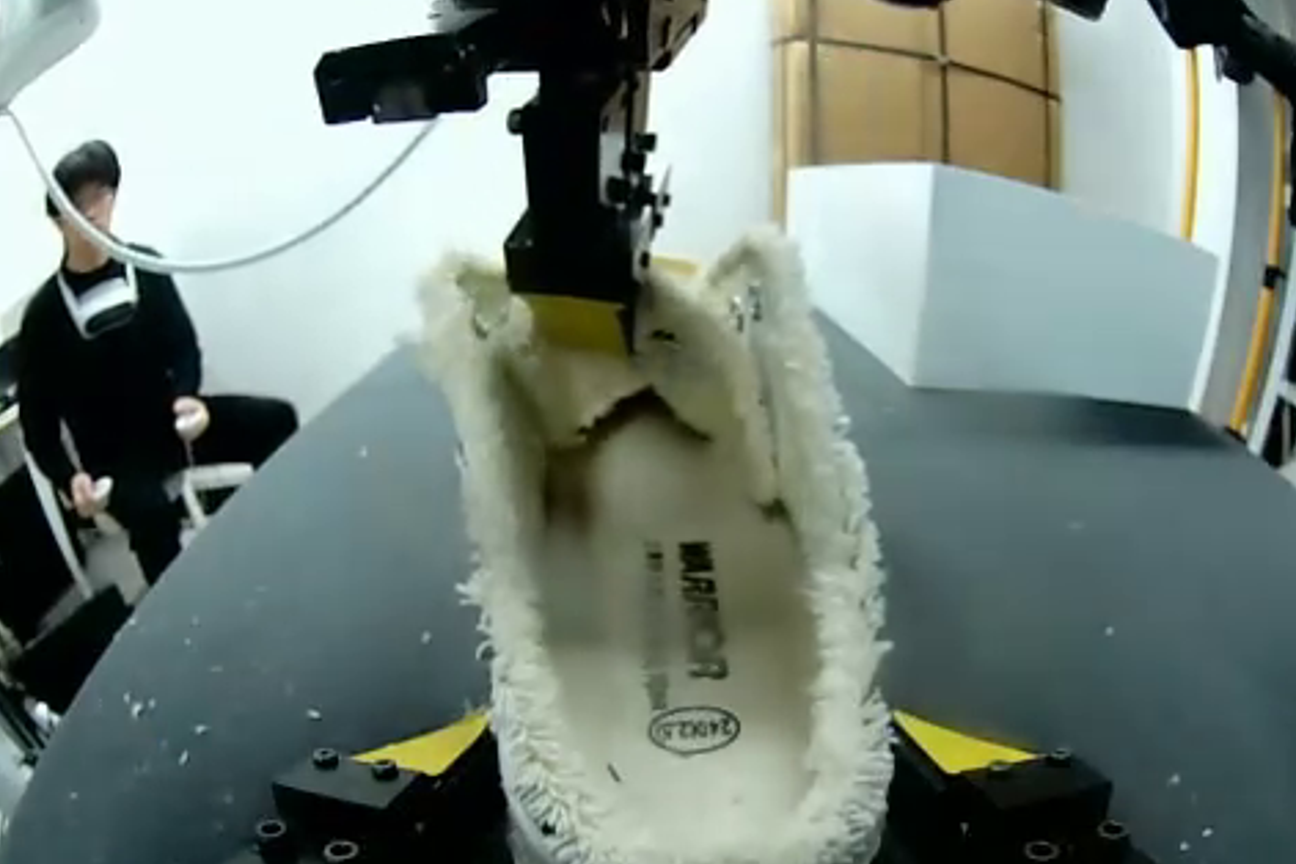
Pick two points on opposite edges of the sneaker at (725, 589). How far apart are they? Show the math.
Physical span ≈ 7.1 cm
Endpoints: (485, 632), (878, 563)
Span in pixels = √((878 − 485)² + (632 − 563)²) = 399 px
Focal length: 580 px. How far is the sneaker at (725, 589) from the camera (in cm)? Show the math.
Distance from the camera = focal length × physical span ÷ span in pixels = 580 × 7.1 ÷ 399 = 10.3 cm
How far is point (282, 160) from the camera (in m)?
1.10
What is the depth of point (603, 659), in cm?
12.4
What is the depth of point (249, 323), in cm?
133.1
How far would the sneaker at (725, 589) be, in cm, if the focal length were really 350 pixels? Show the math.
Distance from the camera = focal length × physical span ÷ span in pixels = 350 × 7.1 ÷ 399 = 6.2 cm
